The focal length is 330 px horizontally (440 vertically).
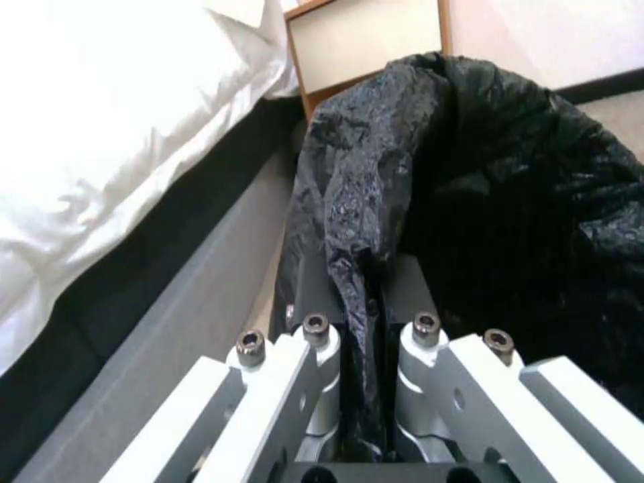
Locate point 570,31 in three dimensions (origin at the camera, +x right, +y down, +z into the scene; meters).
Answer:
(0.711, -0.460, 0.936)

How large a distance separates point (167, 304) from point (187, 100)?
10.39 inches

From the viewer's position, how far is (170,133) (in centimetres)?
52.9

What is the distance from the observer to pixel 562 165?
18.7 centimetres

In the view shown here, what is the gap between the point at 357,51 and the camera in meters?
0.824

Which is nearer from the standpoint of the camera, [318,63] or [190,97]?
[190,97]

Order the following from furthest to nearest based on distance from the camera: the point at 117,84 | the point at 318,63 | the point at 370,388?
the point at 318,63 → the point at 117,84 → the point at 370,388

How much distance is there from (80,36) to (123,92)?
0.068m

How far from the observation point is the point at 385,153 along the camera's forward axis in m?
0.105

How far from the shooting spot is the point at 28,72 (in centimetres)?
37.7

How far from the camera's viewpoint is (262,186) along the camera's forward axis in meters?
0.896

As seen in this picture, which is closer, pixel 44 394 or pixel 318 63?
pixel 44 394

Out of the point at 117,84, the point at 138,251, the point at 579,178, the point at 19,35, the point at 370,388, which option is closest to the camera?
the point at 370,388

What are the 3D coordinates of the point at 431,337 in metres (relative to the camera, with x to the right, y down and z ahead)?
(0.030, 0.019, 0.090)

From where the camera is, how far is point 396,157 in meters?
0.106

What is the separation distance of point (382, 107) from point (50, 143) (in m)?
0.430

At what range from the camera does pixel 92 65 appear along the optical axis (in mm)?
437

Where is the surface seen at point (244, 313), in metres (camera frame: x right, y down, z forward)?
(-0.181, 0.118, 0.751)

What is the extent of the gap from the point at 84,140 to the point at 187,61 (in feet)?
0.723

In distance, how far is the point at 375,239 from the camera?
0.100 metres

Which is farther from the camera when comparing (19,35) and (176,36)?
(176,36)

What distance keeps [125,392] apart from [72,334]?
0.098 meters

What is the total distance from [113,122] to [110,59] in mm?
72
